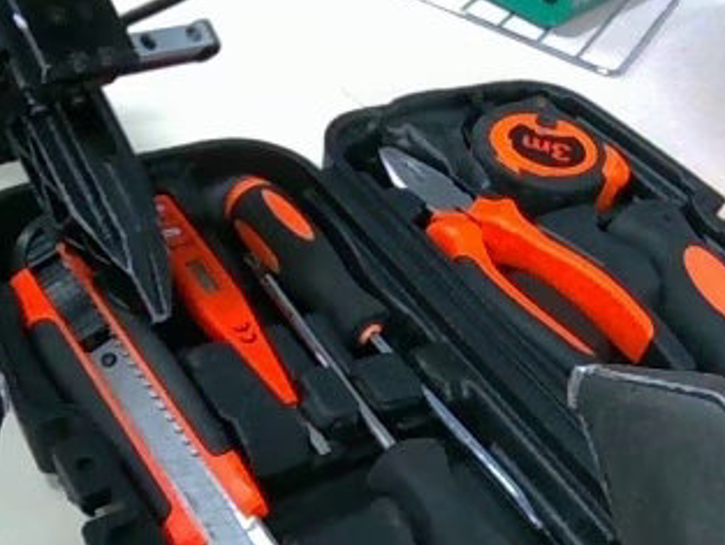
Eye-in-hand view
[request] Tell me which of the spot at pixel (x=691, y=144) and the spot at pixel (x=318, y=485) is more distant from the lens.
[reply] spot at pixel (x=691, y=144)
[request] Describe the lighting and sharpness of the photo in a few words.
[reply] Brightly lit, slightly soft and grainy
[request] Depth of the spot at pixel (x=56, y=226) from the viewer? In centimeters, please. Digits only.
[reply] 28.4
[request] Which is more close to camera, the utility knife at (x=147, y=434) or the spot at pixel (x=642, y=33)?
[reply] utility knife at (x=147, y=434)
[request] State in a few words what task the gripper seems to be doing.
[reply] Picking or placing tools in a toolbox
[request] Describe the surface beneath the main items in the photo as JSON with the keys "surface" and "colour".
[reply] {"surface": "flat tabletop", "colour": "white"}
